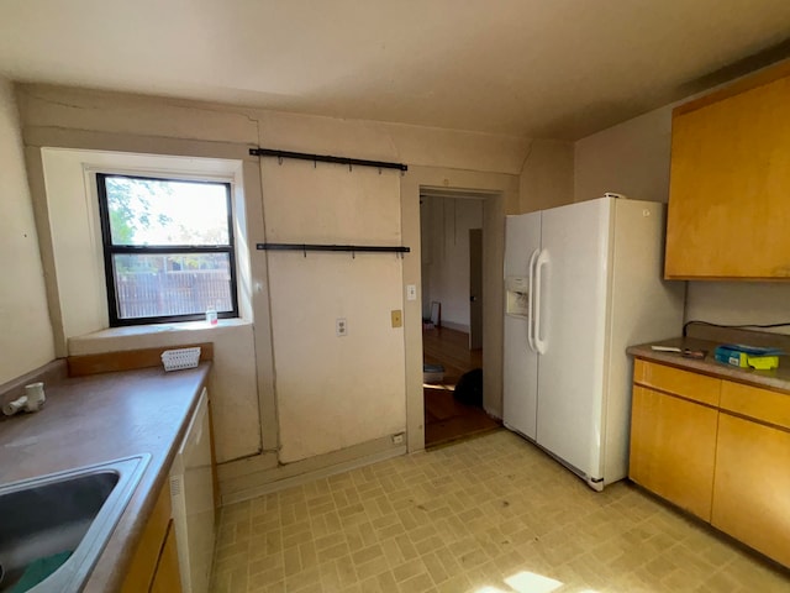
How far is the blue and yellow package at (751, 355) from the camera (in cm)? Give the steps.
Edges: (713, 353), (779, 361)
Actual size ≈ 33.7 cm
Size in the image = √((779 - 713)² + (361 - 353)²) = 66 px
Focal length ≈ 320 px
Distance from the camera = focal length × actual size / size in the image = 320 × 33.7 / 66 = 163.4 cm
